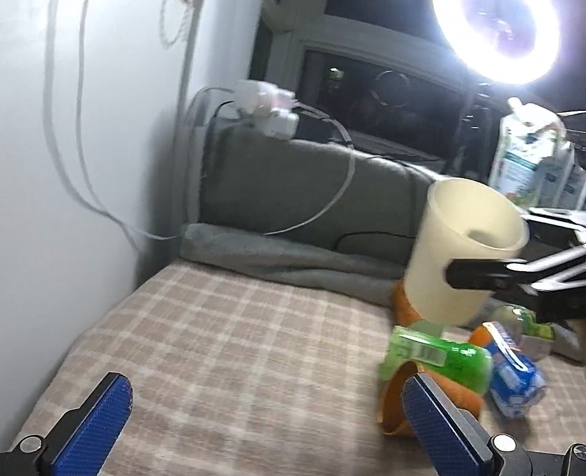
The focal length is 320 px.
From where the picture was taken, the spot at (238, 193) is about 486 millimetres away.
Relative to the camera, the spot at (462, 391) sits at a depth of 241 millimetres.
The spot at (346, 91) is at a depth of 1136 millimetres.
